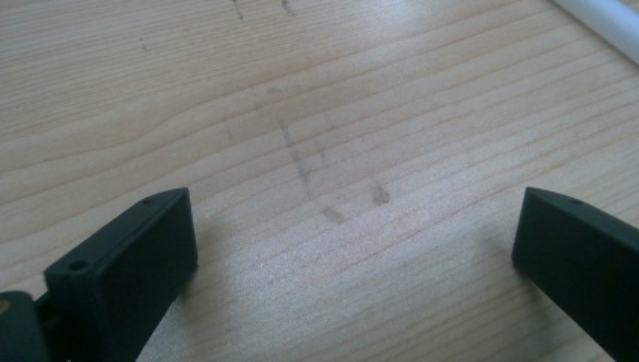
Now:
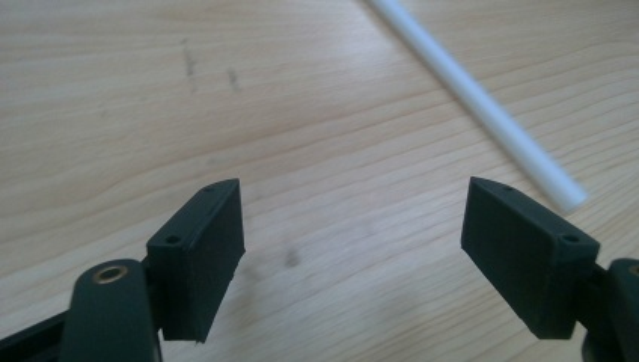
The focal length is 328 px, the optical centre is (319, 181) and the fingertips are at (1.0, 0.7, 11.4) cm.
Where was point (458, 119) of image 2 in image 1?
[562, 28]
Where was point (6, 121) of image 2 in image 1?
[44, 62]
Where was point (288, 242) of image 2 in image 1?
[374, 175]
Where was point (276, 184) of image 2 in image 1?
[350, 112]
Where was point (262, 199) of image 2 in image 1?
[336, 129]
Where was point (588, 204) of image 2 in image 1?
out of view
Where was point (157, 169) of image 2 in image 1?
[209, 103]
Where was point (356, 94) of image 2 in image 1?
[431, 8]
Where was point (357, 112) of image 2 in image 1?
[436, 28]
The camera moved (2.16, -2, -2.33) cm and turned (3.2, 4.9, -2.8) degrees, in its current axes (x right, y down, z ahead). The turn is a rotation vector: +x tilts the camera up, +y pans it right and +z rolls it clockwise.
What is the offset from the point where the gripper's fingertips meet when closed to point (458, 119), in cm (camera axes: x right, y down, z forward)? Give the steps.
Same point in image 1: (562, 28)
Lens distortion: small
With the camera's turn undone = (562, 28) rotated by (-3.2, -4.9, 2.8) degrees = (522, 68)
Disparity in x = 522 - 458 = 64 px
Pixels from centre = 522 - 319 = 203 px
Depth = (focal length * move right - pixels from centre * move ahead) / disparity = (328 * 2.16 - 203 * (-2.33)) / 64 = (708.48 - (-472.99)) / 64 = 1181.47 / 64 = 18.5 cm
Right of the camera = (x - centre x) * depth / focal length = (458 - 319) * 18.5 / 328 = 7.8 cm
Down from the camera = (y - centre y) * depth / focal length = (119 - 181) * 18.5 / 328 = -3.5 cm
From the fingertips = (right, down, depth) - fingertips = (7.8, -3.5, 18.5) - (1.0, 0.7, 11.4) = (6.8, -4.2, 7.1) cm
Would the fingertips close on that exact spot? no
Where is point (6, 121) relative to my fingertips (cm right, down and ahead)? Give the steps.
Same point in image 1: (44, 62)
Lens distortion: small
With the camera's turn undone = (44, 62) rotated by (-3.2, -4.9, 2.8) degrees = (5, 59)
Disparity in y = 59 - 121 = -62 px
Pixels from centre = 59 - 181 = -122 px
Depth = (focal length * move down - pixels from centre * move ahead) / disparity = (328 * (-2) - (-122) * (-2.33)) / (-62) = (-656 - 284.26) / (-62) = -940.26 / (-62) = 15.2 cm
Right of the camera = (x - centre x) * depth / focal length = (6 - 319) * 15.2 / 328 = -14.5 cm
Down from the camera = (y - centre y) * depth / focal length = (121 - 181) * 15.2 / 328 = -2.8 cm
From the fingertips = (right, down, depth) - fingertips = (-14.5, -2.8, 15.2) - (1.0, 0.7, 11.4) = (-15.5, -3.5, 3.8) cm
Would the fingertips close on that exact spot? no
